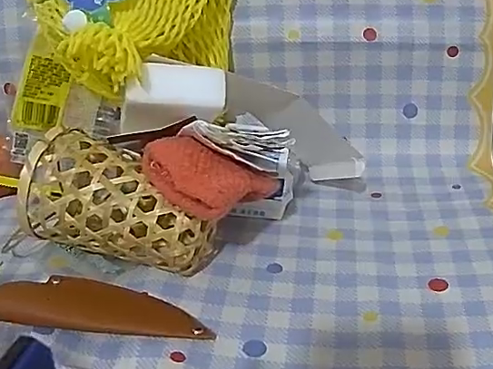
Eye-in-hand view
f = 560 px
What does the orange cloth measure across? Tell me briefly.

Measured across, the orange cloth comes to 0.046m.

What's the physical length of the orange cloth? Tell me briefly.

The real-world length of the orange cloth comes to approximately 0.073m.

